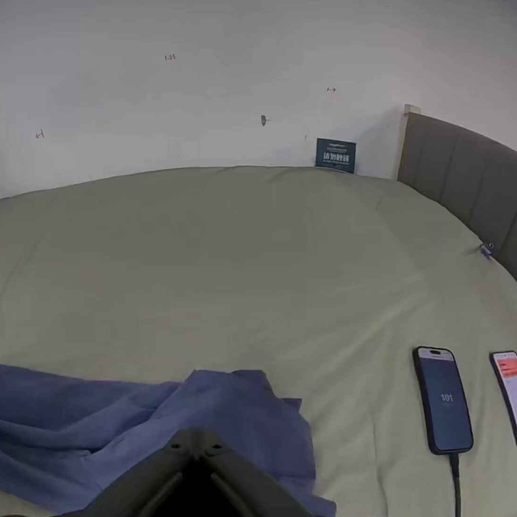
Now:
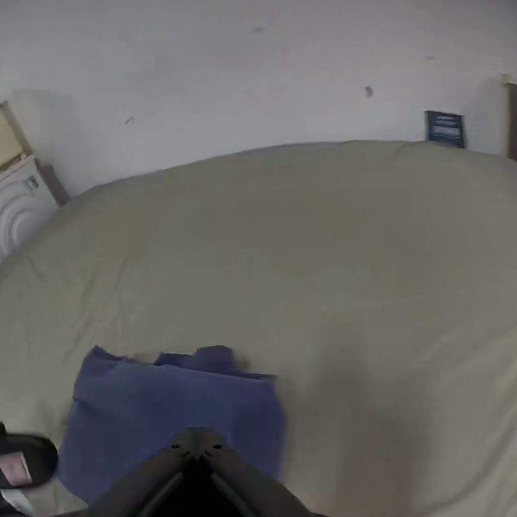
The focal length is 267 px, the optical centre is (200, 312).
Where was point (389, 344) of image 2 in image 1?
[204, 342]
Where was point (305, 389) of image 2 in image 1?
[126, 378]
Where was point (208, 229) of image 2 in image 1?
[82, 247]
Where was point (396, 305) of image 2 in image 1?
[219, 310]
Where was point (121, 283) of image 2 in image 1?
[4, 294]
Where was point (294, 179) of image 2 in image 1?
[168, 202]
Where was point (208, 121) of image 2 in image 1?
[110, 142]
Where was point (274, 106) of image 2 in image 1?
[172, 131]
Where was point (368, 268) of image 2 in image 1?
[202, 280]
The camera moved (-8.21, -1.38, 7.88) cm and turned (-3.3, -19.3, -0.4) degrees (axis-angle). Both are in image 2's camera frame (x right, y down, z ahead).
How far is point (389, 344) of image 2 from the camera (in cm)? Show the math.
Same point in image 1: (204, 342)
Lens distortion: too large to triangulate
Depth ≈ 22.9 cm
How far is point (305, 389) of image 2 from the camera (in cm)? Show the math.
Same point in image 1: (126, 378)
Lens distortion: too large to triangulate
Depth ≈ 23.3 cm
